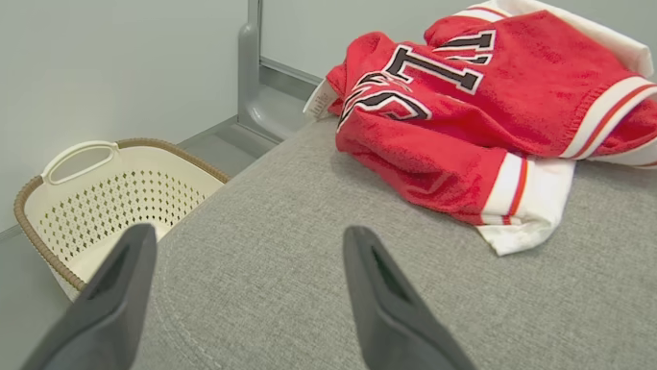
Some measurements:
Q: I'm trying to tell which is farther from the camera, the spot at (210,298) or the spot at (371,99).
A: The spot at (371,99).
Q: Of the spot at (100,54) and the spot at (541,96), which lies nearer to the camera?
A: The spot at (541,96).
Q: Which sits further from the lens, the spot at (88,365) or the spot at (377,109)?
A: The spot at (377,109).
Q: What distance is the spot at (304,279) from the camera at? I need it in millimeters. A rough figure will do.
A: 231 mm.
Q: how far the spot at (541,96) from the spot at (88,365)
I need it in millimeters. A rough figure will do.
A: 290 mm.
